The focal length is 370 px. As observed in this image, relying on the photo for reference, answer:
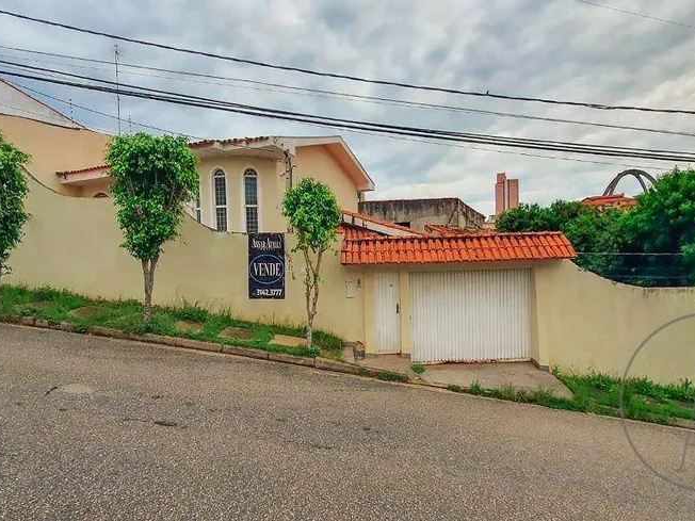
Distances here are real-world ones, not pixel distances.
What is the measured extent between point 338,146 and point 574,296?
27.2 ft

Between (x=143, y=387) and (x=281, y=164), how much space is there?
6762mm

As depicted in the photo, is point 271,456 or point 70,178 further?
point 70,178

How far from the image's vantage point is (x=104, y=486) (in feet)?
10.1

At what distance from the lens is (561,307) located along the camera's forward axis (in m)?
7.53

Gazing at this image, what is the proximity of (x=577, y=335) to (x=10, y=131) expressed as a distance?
56.3ft

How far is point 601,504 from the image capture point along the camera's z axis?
322cm

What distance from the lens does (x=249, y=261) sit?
8196mm

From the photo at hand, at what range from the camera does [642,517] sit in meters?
3.09

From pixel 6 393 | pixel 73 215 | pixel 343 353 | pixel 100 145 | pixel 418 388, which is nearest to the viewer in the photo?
pixel 6 393

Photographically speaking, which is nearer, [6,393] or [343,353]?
[6,393]

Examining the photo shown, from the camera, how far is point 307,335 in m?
7.46

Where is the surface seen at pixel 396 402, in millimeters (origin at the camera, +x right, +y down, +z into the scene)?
(730, 2097, 5487)

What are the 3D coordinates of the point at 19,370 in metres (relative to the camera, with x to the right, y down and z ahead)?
(-4.47, 1.50, 5.32)

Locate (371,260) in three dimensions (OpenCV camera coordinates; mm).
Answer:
(499, 0, 7473)

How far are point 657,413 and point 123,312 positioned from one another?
10.00m

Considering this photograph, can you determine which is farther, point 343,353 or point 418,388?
point 343,353

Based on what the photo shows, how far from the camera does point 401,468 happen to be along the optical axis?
3596 millimetres

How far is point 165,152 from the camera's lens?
7067 millimetres

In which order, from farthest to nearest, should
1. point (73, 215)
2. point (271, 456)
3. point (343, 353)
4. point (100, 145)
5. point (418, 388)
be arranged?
point (100, 145)
point (73, 215)
point (343, 353)
point (418, 388)
point (271, 456)

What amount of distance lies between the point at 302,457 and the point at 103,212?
7761mm

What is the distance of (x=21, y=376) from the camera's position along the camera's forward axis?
5134mm

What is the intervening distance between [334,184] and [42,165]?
945 cm
